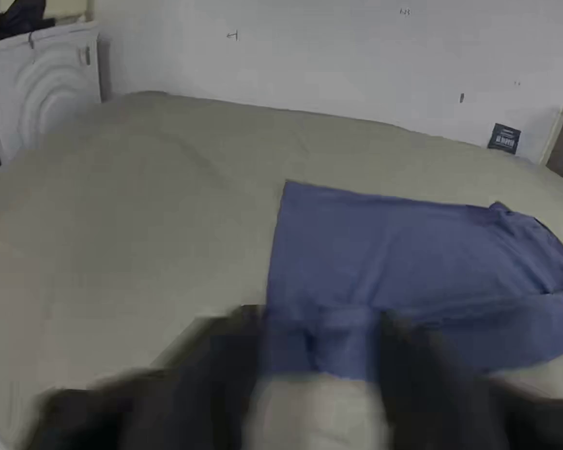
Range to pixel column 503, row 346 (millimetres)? 256 mm
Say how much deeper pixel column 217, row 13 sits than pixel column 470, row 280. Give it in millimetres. 485 mm
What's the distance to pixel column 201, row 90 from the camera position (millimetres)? 1038 mm
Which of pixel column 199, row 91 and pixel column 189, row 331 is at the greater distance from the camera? Pixel column 199, row 91
